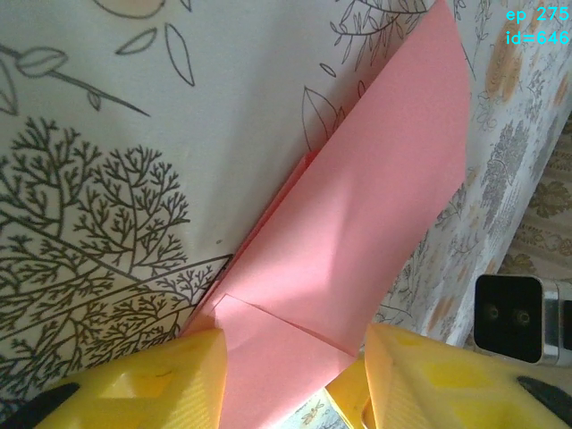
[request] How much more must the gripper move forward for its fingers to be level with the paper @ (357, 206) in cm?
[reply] 3.7 centimeters.
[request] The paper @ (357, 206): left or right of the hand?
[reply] Right.
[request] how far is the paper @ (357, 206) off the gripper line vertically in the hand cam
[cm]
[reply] Up: 2.4 centimeters.
